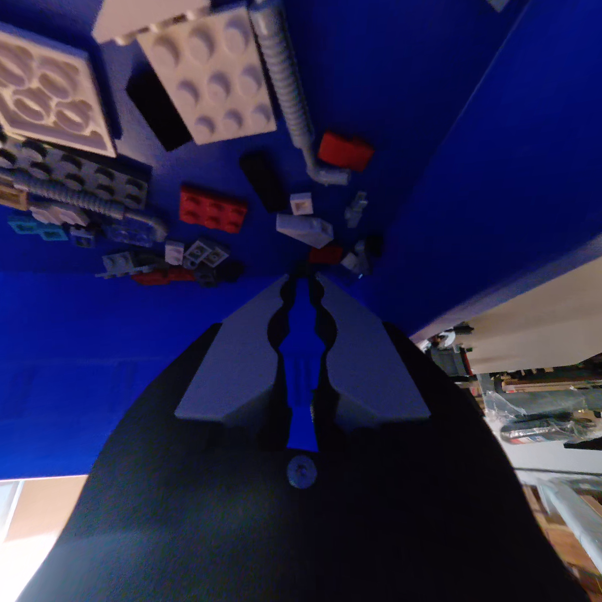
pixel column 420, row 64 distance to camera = 0.061 meters
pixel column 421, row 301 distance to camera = 0.095 meters
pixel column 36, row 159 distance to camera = 0.073 meters
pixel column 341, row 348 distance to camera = 0.084 meters
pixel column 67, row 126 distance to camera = 0.067 meters
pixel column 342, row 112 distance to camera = 0.071 meters
